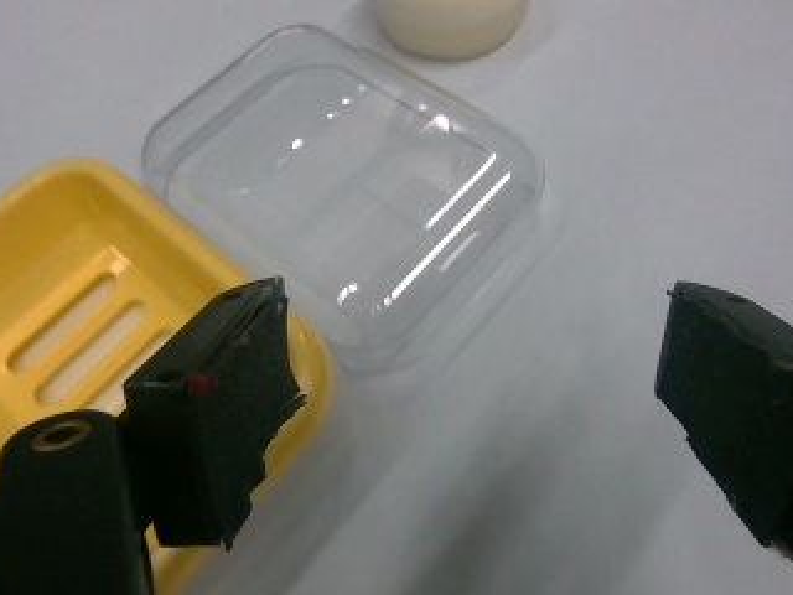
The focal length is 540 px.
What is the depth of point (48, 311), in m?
0.182
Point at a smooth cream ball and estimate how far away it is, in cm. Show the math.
Pixel: (449, 30)
Opposite edges: (385, 29), (514, 29)
Size in the image = 514 − 385 = 129 px
Real size ≈ 5.3 cm
Distance = focal length × real size ÷ size in the image = 540 × 5.3 ÷ 129 = 22.2 cm
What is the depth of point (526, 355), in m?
0.168
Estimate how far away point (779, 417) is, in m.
0.071
